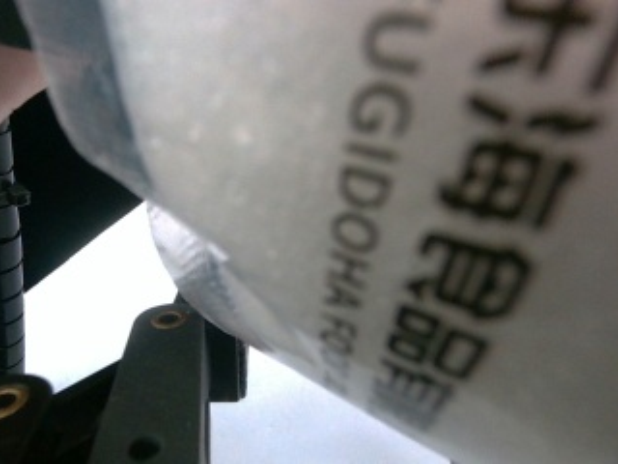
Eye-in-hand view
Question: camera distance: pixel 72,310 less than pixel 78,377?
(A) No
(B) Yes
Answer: A

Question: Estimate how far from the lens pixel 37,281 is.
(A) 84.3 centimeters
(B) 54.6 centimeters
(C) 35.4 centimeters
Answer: C

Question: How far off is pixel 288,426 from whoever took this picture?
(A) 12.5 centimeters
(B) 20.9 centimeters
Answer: B

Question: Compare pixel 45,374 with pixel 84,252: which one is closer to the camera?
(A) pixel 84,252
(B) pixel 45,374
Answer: B

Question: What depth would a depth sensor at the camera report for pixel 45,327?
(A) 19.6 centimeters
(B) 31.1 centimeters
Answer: B

